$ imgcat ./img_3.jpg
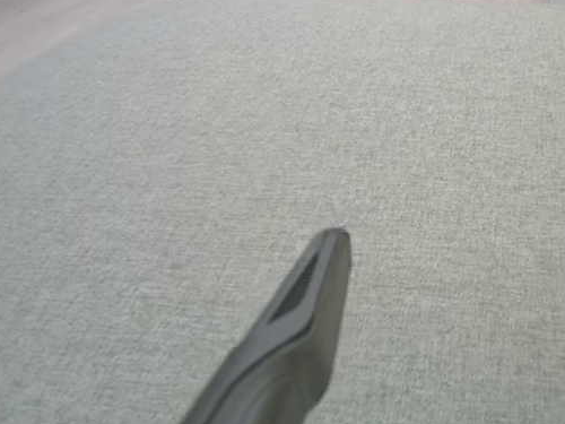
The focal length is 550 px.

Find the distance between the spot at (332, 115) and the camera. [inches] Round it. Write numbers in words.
ten inches
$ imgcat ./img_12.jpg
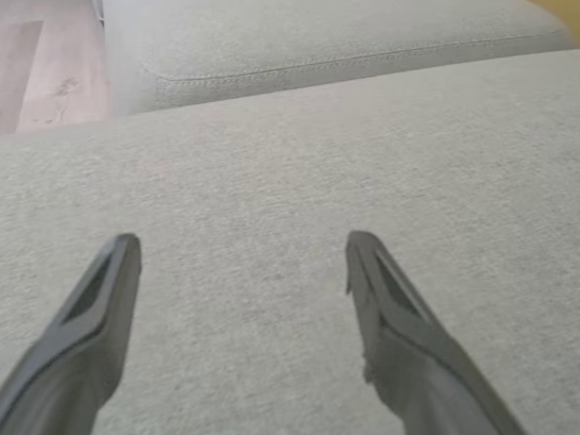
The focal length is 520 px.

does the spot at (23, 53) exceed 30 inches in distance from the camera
yes
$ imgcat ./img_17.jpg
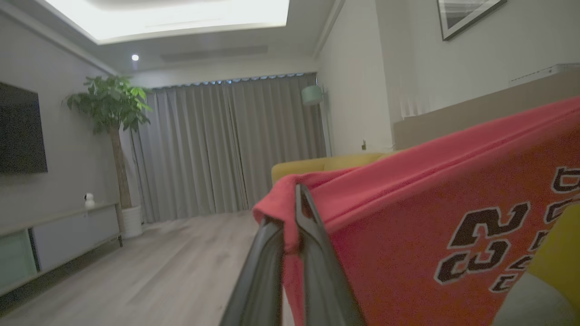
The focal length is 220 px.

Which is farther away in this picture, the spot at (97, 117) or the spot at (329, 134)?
the spot at (329, 134)
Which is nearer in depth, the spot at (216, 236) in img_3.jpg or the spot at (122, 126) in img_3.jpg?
the spot at (216, 236) in img_3.jpg
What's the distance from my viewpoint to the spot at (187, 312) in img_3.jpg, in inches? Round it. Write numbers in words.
eight inches
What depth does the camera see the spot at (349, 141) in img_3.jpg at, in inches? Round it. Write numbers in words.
ten inches
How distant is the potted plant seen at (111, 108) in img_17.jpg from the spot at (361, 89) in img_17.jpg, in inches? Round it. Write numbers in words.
one hundred six inches
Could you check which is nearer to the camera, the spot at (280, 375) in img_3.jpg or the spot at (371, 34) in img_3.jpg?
the spot at (280, 375) in img_3.jpg
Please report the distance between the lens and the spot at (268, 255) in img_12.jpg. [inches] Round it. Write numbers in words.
eight inches
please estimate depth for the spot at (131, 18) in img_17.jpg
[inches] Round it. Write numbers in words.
ninety-three inches
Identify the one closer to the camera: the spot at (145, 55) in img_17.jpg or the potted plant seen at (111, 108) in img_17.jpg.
the potted plant seen at (111, 108) in img_17.jpg
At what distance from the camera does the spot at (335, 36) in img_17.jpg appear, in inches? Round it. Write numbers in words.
one hundred inches
